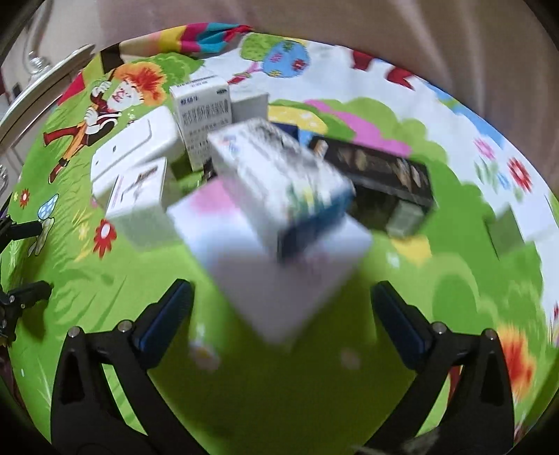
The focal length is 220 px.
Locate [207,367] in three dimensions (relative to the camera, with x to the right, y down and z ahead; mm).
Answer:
(-38, 77, 88)

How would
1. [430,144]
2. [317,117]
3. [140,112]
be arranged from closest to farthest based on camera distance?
[430,144]
[317,117]
[140,112]

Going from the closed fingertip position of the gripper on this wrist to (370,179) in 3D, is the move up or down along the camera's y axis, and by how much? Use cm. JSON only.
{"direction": "up", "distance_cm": 5.8}

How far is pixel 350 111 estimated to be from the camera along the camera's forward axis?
22.6cm

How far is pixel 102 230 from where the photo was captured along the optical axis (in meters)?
0.136

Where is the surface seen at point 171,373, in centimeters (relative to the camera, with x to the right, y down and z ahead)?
(-6.0, 8.4, 8.3)

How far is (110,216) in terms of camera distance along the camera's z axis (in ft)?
0.305

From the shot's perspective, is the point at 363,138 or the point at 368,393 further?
the point at 363,138

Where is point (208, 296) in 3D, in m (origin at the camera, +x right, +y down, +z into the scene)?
(-0.041, 0.044, 0.111)

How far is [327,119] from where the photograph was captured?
0.714 feet

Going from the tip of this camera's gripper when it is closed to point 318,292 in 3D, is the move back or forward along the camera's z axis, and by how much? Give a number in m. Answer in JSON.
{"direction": "back", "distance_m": 0.042}

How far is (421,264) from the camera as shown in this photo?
118mm

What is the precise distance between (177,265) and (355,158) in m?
0.126

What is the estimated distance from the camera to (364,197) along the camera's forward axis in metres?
0.110

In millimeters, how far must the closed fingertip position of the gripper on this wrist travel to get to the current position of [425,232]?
108

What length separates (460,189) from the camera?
150 millimetres

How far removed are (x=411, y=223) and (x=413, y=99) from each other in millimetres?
178

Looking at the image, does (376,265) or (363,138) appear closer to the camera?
(376,265)

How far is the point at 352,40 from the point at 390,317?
32.1cm

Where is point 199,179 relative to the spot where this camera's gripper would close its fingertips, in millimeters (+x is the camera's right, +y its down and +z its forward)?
(-68, -69, 36)

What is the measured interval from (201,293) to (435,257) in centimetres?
15.4

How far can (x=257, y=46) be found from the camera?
0.309 metres

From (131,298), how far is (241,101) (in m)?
0.168

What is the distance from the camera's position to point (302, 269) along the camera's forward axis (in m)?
0.092

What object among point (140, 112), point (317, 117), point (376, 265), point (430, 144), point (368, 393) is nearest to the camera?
point (368, 393)

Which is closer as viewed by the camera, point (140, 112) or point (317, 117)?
point (317, 117)

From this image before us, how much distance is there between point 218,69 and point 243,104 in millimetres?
256
